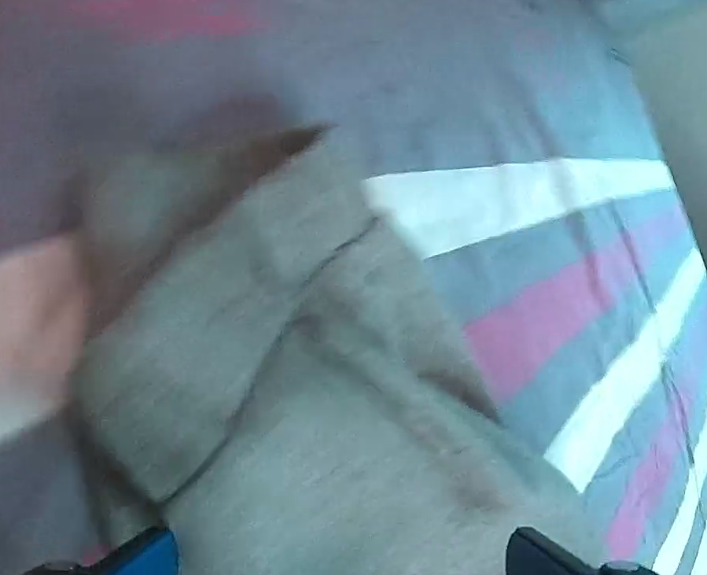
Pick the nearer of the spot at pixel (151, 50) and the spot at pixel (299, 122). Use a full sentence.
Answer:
From the camera's viewpoint, the closer of the spot at pixel (151, 50) and the spot at pixel (299, 122) is the spot at pixel (151, 50).
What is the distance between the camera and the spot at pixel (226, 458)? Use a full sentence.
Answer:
The spot at pixel (226, 458) appears at a camera distance of 18.3 centimeters.
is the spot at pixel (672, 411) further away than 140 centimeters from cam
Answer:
No
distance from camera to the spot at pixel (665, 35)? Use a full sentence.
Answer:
The z-distance from the camera to the spot at pixel (665, 35) is 140.2 centimeters.
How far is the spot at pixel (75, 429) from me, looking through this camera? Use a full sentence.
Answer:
The spot at pixel (75, 429) sits 16.4 centimeters from the camera.
